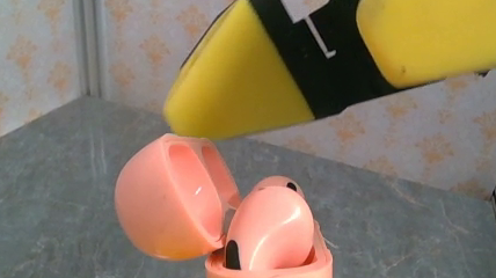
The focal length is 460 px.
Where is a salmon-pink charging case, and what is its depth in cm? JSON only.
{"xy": [175, 190], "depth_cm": 6.7}
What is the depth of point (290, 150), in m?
0.72
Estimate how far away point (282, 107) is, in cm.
18.1
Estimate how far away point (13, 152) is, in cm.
63.5
